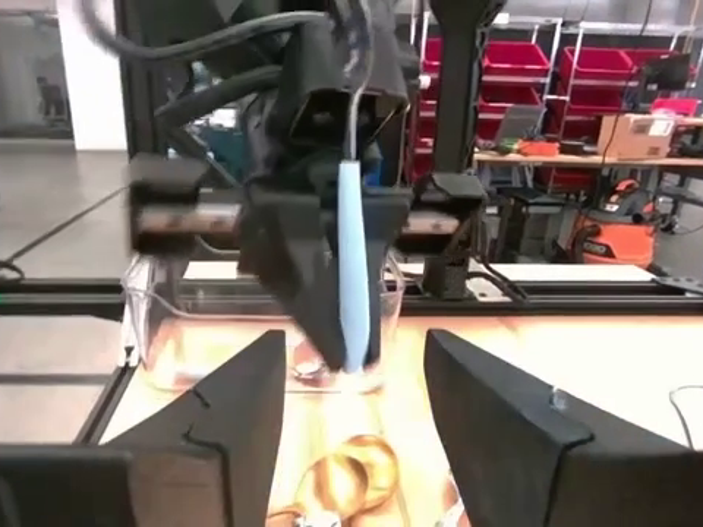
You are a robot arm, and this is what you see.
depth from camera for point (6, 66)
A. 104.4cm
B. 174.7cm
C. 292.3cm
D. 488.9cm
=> D. 488.9cm
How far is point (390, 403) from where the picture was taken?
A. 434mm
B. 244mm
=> A. 434mm
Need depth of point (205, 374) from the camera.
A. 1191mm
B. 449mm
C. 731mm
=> B. 449mm
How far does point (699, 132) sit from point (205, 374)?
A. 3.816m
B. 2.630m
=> A. 3.816m
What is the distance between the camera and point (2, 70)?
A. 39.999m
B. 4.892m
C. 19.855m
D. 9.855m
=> B. 4.892m
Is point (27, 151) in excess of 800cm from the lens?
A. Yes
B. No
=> B. No
